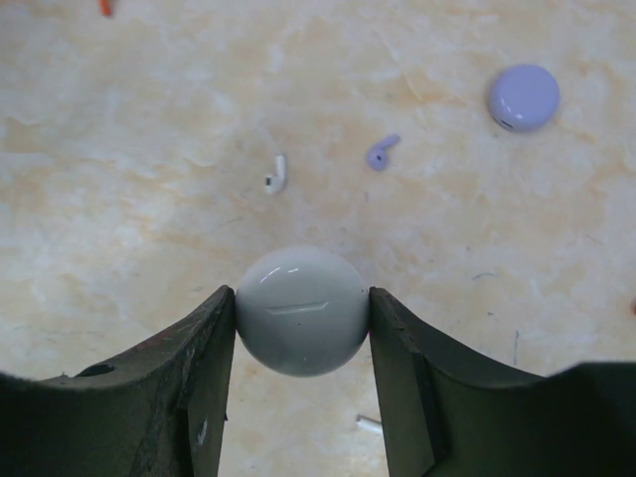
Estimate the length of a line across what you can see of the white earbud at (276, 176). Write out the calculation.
Real span ≈ 2.8 cm
Opposite edges: (276, 156), (276, 193)
Span in pixels = 193 - 156 = 37 px
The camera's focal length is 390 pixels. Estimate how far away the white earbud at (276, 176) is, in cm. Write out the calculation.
Depth = focal length × real span / span in pixels = 390 × 2.8 / 37 = 29.5 cm
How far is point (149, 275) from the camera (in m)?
0.29
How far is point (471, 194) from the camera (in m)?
0.29
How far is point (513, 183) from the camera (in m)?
0.29
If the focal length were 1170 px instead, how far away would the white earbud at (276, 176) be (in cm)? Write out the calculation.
Depth = focal length × real span / span in pixels = 1170 × 2.8 / 37 = 88.5 cm
